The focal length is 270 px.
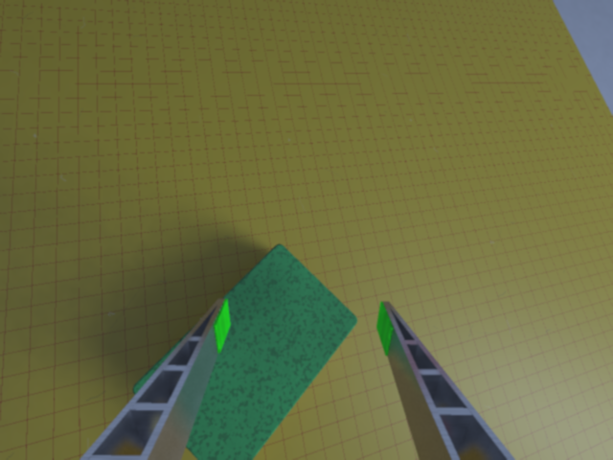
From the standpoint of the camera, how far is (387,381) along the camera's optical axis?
20.1 centimetres

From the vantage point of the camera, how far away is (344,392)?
0.633ft

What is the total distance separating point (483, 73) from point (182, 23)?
13.04 inches

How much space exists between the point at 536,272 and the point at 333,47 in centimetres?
30.2

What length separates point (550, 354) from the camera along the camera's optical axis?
0.773 ft

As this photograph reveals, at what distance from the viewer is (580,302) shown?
257 millimetres

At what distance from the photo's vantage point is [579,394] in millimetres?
231

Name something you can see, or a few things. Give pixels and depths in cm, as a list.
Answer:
- sponge (264, 356): 15.6 cm

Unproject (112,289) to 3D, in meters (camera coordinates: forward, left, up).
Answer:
(0.180, 0.131, -0.040)

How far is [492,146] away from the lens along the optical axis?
0.943 feet

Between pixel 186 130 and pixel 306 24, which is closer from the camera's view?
pixel 186 130

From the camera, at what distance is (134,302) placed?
181 mm

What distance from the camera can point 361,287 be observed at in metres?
0.216

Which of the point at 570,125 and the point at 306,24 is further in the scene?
the point at 570,125

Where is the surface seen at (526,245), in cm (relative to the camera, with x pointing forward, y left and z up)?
(26.2, -21.6, -1.6)

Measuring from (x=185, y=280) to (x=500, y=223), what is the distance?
29.0cm

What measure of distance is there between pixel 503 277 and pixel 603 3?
2.734 metres

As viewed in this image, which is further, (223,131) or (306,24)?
(306,24)
